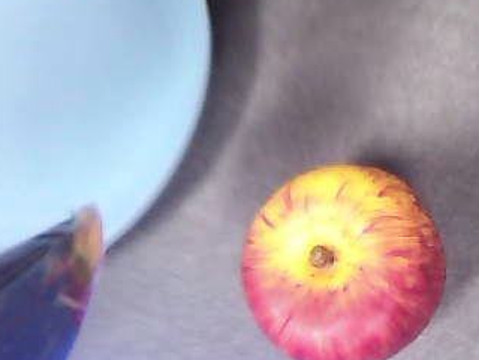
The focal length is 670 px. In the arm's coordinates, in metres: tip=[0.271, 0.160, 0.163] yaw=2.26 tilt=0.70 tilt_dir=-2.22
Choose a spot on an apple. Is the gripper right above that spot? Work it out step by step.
Apple: at (345, 263)
Going straight down, the gripper lands at: (385, 261)
Error right in the image ~ -0.013 m
Error up in the image ~ -0.001 m
Image right, in the arm's axes = (cos(yaw), sin(yaw)) = (cos(2.26), sin(2.26)) = (-0.636, 0.772)
Image up, in the arm's axes = (-sin(yaw), cos(yaw)) = (-0.772, -0.636)
Move = error right * image right + error up * image up = -0.013 * (-0.636, 0.772) + (-0.001) * (-0.772, -0.636) = (0.009, -0.009) m
Target = tip + move = (0.271, 0.160) + (0.009, -0.009) = (0.280, 0.151) m
Length of the move = sqrt(0.009**2 + (-0.009)**2) = 0.013 m
Lined up (within 0.02 m)? 0.013 < 0.02, so yes
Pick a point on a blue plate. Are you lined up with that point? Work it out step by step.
Blue plate: at (14, 63)
Going straight down, the gripper lands at: (385, 261)
Error right in the image ~ -0.189 m
Error up in the image ~ 0.099 m
Image right, in the arm's axes = (cos(yaw), sin(yaw)) = (cos(2.26), sin(2.26)) = (-0.636, 0.772)
Image up, in the arm's axes = (-sin(yaw), cos(yaw)) = (-0.772, -0.636)
Move = error right * image right + error up * image up = -0.189 * (-0.636, 0.772) + 0.099 * (-0.772, -0.636) = (0.044, -0.209) m
Target = tip + move = (0.271, 0.160) + (0.044, -0.209) = (0.315, -0.049) m
Length of the move = sqrt(0.044**2 + (-0.209)**2) = 0.214 m
Lined up (within 0.02 m)? 0.214 >= 0.02, so no
